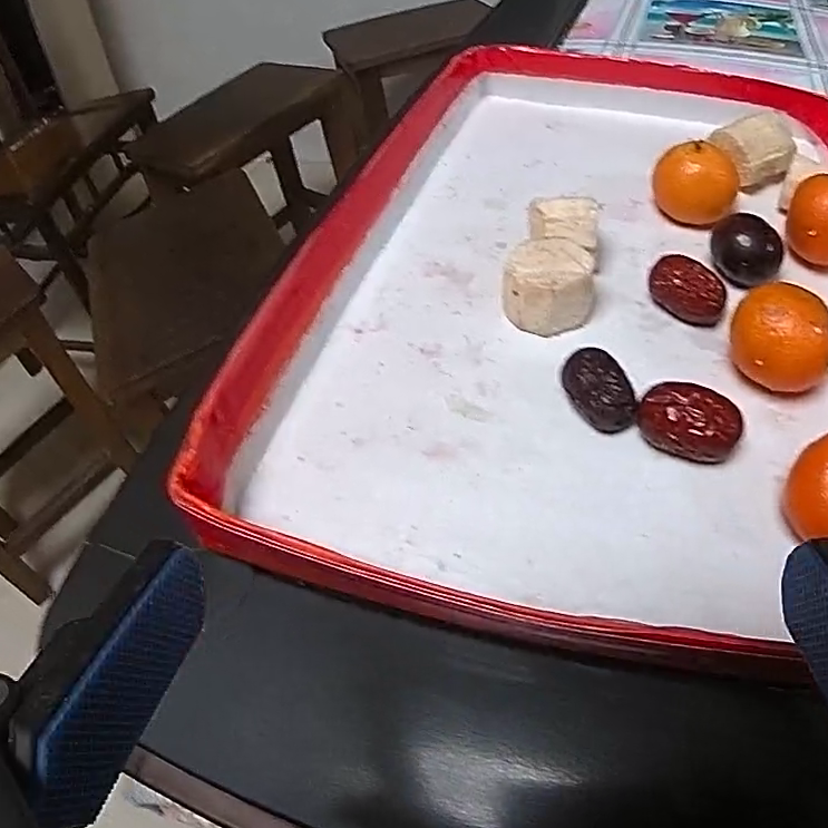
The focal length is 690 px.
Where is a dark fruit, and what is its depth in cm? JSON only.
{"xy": [596, 386], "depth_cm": 20.3}
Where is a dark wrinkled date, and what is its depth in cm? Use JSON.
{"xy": [690, 421], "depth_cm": 19.1}
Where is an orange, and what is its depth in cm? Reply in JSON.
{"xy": [782, 331], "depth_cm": 19.8}
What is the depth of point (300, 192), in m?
1.460
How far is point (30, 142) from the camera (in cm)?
124.5
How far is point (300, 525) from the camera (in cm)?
19.4
